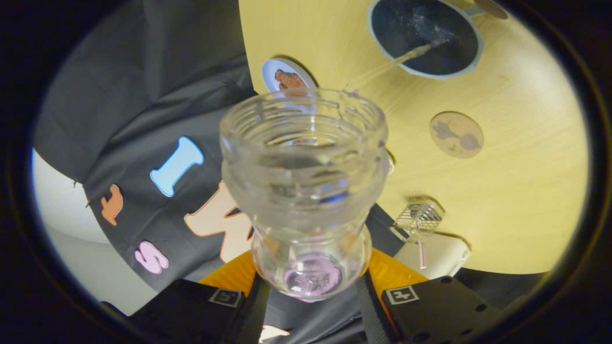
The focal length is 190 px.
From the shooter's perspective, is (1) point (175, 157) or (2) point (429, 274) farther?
(1) point (175, 157)

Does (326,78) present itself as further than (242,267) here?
Yes

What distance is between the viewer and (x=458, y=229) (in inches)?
12.86

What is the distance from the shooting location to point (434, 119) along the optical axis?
215mm

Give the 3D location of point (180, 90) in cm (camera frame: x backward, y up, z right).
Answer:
(-69.7, 45.6, -62.5)

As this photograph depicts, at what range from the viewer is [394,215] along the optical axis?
560 millimetres

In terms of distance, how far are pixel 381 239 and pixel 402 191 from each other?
0.432 metres

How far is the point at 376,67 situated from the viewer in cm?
22.1

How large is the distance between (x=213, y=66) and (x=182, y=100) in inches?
9.47

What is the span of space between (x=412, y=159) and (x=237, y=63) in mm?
866

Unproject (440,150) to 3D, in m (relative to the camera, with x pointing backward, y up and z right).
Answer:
(-0.244, 0.040, 0.213)

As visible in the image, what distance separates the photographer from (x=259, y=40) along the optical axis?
326 mm

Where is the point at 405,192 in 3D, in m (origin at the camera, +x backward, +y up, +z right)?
(-0.411, -0.056, 0.239)

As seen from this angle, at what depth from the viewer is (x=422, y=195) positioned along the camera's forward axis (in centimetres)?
36.5

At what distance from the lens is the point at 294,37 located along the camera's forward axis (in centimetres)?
26.4

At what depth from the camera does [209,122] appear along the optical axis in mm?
718

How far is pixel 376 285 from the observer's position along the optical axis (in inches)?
3.30

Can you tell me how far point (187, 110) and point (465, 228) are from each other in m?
1.107

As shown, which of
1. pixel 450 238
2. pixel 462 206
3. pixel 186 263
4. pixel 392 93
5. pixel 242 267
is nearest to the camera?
pixel 242 267

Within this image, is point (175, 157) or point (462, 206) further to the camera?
point (175, 157)

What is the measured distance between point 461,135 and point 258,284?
29.5cm

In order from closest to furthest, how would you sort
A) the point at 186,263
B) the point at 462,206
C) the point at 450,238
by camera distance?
the point at 462,206 → the point at 450,238 → the point at 186,263

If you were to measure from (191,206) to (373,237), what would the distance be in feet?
2.570
